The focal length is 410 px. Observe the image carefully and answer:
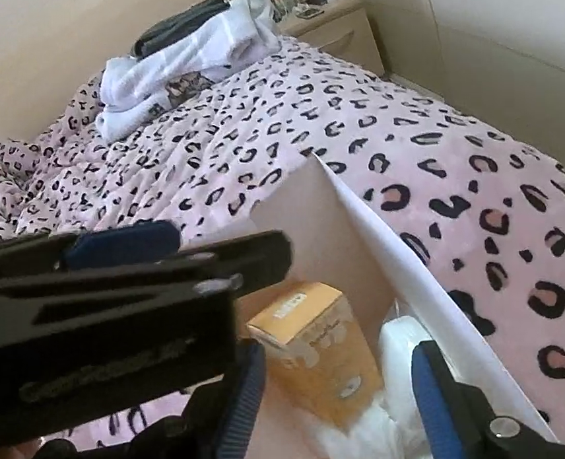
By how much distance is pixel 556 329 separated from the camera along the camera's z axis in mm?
254

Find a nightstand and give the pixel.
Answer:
(338, 36)

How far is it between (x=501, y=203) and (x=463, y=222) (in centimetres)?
4.6

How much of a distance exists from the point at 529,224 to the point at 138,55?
990mm

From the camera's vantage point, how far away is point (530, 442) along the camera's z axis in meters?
0.064

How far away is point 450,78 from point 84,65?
5.014 feet

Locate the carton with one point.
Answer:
(319, 353)

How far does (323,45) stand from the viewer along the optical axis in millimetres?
1529

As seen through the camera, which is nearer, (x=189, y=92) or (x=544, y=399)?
(x=544, y=399)

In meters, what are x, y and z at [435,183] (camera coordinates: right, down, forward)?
(0.154, -0.047, 0.389)

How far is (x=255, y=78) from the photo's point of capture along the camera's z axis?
86.9cm

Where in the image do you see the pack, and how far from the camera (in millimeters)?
(398, 452), 234 millimeters

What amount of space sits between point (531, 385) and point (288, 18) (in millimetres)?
1673

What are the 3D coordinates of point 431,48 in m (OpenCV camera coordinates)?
(0.507, -0.646, 1.263)

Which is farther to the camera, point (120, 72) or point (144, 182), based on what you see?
point (120, 72)

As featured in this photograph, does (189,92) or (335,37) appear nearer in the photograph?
(189,92)

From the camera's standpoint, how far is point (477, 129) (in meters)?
0.448

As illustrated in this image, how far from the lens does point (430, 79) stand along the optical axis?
140.4cm

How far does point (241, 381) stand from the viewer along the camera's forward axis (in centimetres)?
10.0

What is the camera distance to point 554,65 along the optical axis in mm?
756
